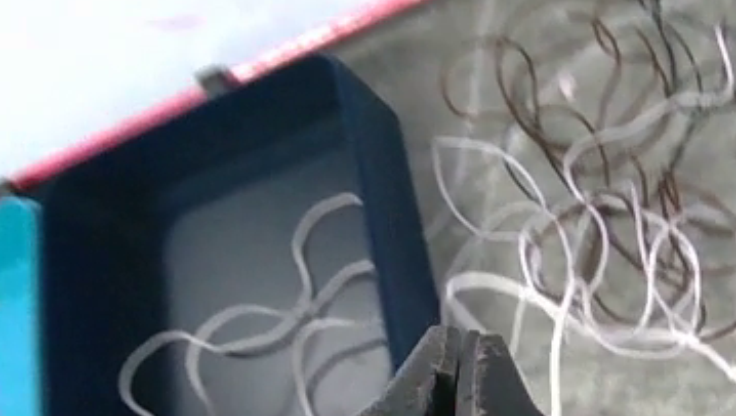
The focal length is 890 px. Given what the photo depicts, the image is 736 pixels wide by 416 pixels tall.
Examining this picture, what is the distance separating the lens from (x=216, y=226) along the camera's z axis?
50.2 cm

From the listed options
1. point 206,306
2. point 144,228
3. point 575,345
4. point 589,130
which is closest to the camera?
point 575,345

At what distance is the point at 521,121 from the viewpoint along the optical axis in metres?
0.43

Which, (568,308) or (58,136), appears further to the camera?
(58,136)

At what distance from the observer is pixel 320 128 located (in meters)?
0.49

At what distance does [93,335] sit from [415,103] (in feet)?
0.67

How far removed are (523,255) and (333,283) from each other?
3.88 inches

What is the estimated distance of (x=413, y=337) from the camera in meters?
0.38

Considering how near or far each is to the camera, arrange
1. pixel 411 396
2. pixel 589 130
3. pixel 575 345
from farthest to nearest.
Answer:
pixel 589 130 > pixel 575 345 > pixel 411 396

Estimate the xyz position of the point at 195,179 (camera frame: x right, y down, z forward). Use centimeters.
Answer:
(-9.4, -1.5, 51.9)

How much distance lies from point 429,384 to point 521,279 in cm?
29.9

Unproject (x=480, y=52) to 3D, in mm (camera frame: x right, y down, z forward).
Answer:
(59, -80, 459)

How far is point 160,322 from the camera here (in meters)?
0.50

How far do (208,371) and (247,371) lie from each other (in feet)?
0.08

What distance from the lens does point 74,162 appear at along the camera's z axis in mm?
490

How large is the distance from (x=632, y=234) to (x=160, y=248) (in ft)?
0.87

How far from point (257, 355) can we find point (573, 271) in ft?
0.55

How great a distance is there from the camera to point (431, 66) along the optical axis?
47.1 cm

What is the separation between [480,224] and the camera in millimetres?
425

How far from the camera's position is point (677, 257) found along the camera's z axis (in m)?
0.37

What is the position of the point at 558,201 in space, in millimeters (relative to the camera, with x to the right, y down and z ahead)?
(90, -3, 409)

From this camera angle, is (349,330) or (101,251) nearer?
(349,330)

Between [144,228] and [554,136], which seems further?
[144,228]
